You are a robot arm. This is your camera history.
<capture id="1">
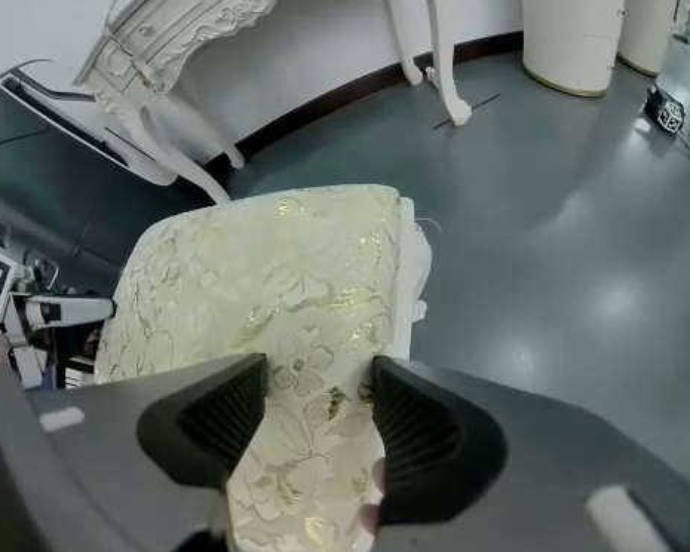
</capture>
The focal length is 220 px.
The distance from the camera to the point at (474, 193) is 56 cm.
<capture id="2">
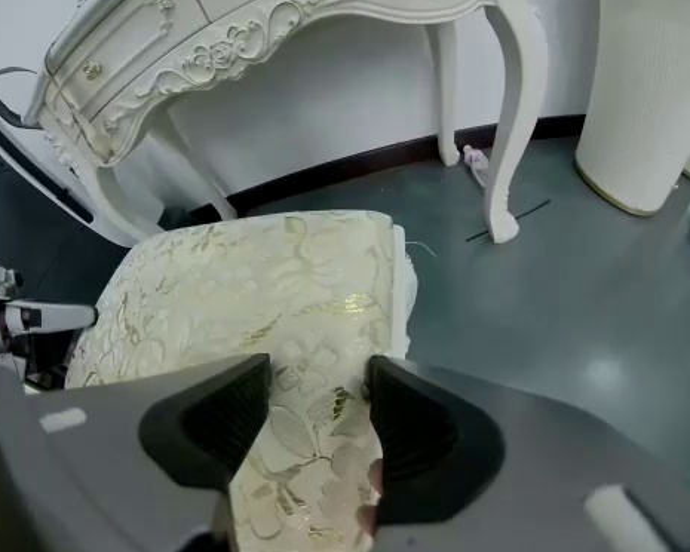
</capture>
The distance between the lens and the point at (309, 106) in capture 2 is 61 cm.
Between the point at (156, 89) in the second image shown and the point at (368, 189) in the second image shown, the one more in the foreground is the point at (156, 89) in the second image shown.
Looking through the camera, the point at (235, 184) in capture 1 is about 98 cm away.
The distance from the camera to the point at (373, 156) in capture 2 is 78 cm.
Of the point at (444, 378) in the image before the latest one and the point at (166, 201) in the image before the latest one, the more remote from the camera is the point at (166, 201) in the image before the latest one.
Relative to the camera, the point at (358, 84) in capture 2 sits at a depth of 56 cm.
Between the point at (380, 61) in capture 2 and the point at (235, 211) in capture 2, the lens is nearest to the point at (380, 61) in capture 2.
